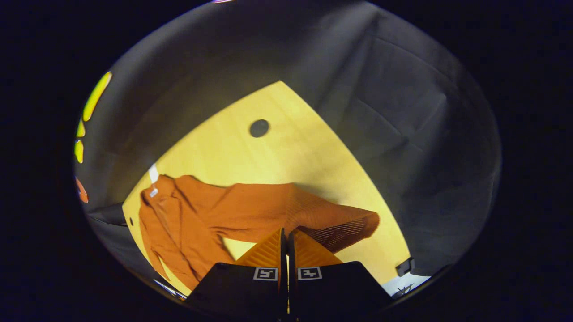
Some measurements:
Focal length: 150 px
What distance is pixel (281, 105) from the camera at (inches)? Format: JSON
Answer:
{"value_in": 14.3}
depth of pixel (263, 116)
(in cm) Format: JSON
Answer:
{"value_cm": 35.9}
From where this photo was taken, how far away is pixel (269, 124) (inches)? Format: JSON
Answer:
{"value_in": 13.7}
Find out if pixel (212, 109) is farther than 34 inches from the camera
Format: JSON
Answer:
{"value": false}
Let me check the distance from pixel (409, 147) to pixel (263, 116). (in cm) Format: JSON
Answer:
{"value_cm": 62.6}
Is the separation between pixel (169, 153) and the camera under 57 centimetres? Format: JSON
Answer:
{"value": true}
